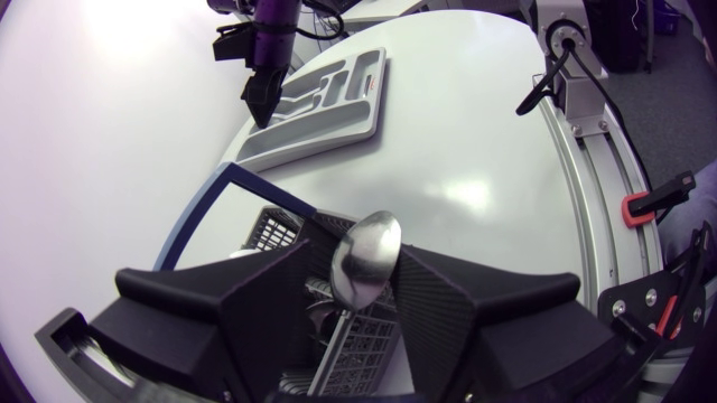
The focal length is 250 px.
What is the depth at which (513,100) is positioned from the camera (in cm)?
29.6

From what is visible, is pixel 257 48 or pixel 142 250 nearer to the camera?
pixel 257 48

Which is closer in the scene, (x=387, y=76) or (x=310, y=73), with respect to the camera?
(x=387, y=76)

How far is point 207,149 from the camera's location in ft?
2.583

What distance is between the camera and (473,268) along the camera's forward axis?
0.206ft

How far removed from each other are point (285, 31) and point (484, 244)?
32.3 centimetres

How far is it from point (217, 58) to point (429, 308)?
340 millimetres

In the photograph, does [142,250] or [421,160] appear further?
[142,250]

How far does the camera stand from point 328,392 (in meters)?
0.143

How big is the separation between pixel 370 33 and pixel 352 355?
2.687 ft

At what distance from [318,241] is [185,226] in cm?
12.6

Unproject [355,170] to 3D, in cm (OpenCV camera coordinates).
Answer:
(1.2, -1.9, 39.6)

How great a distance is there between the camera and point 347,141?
1.382 ft

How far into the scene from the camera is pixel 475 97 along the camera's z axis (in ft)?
1.109

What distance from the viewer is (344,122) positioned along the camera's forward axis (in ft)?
1.566

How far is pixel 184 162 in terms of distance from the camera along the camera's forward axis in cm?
70.6

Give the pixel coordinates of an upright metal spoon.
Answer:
(365, 263)

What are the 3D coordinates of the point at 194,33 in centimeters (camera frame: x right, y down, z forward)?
(-60.5, -59.1, 73.9)
